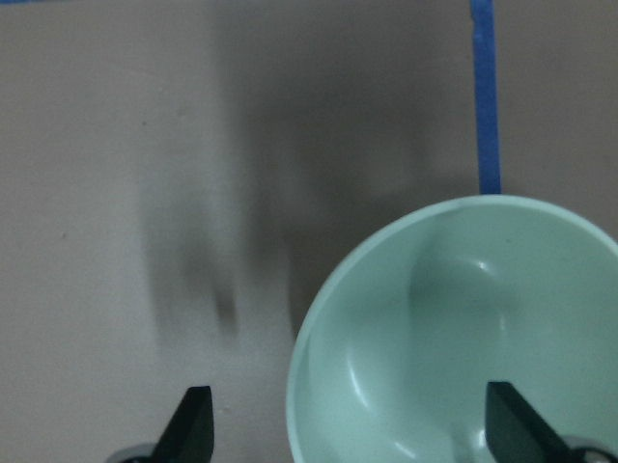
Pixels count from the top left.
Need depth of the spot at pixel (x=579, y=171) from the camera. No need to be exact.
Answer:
It's about 21 cm away.
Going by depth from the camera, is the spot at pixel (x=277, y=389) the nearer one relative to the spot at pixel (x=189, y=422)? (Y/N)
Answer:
N
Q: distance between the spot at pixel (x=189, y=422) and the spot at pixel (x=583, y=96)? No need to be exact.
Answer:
My estimate is 21 cm.
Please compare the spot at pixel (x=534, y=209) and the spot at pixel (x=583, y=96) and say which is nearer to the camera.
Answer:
The spot at pixel (x=534, y=209), I think.
